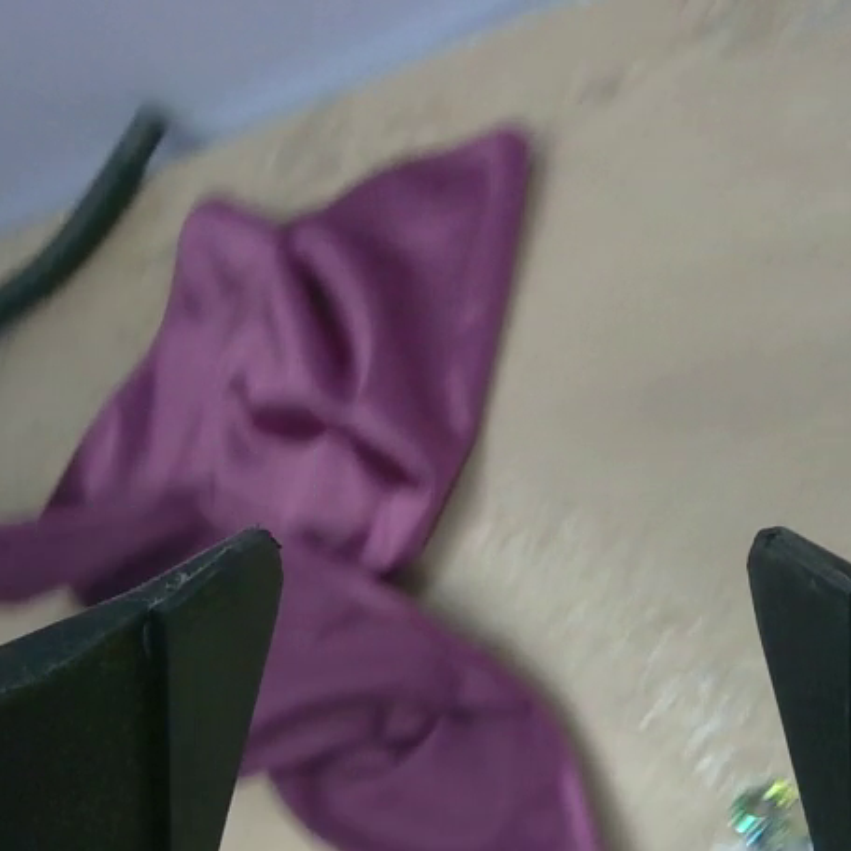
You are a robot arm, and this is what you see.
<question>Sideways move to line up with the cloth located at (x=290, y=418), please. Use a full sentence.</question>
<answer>The lateral offset of the cloth located at (x=290, y=418) from the gripper fingertips is 11.6 cm left.</answer>
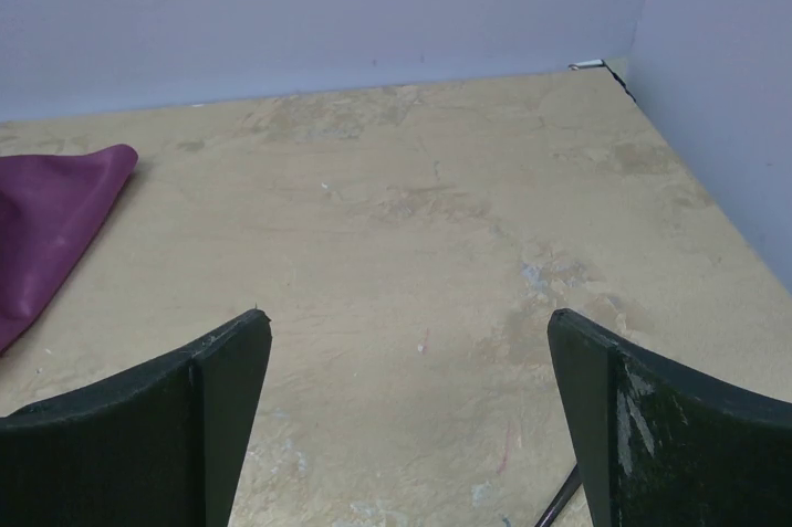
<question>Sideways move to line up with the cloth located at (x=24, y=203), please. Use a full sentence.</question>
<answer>The lateral offset of the cloth located at (x=24, y=203) from the gripper fingertips is 27.8 cm left.</answer>
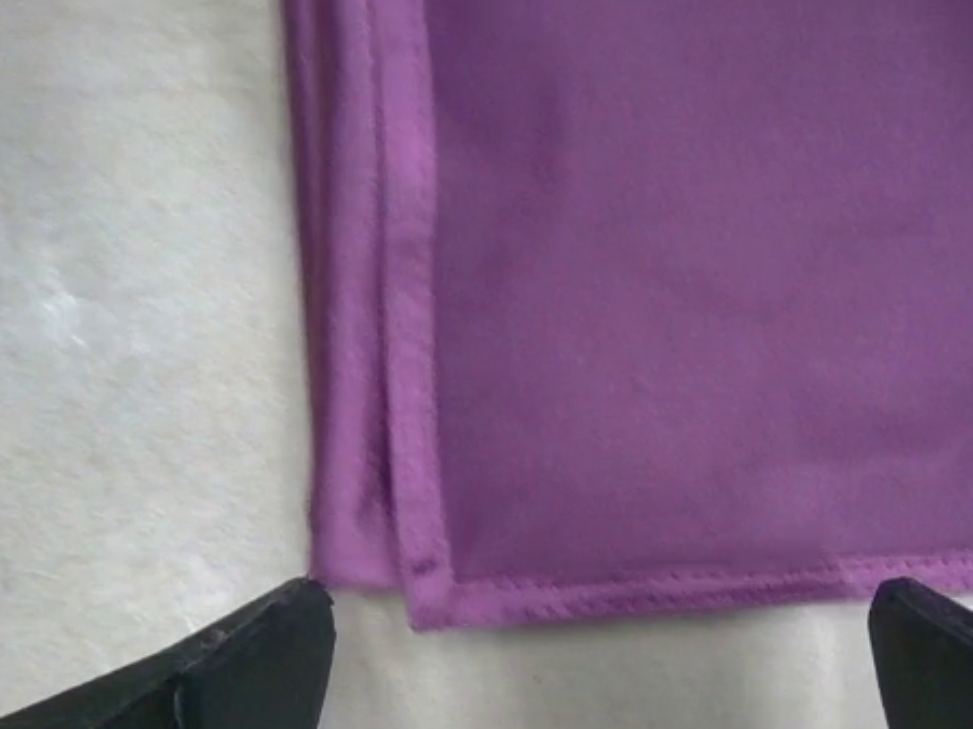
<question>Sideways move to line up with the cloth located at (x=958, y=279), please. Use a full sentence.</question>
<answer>The lateral offset of the cloth located at (x=958, y=279) from the gripper fingertips is 6.5 cm right.</answer>
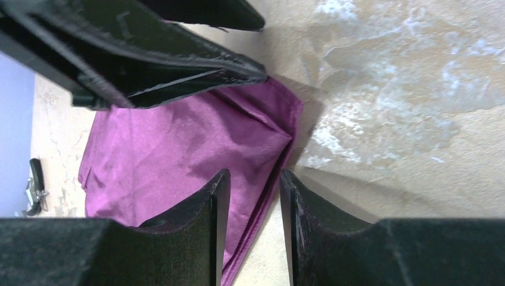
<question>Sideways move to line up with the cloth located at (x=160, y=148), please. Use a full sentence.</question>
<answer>The lateral offset of the cloth located at (x=160, y=148) from the gripper fingertips is 8.5 cm left.</answer>
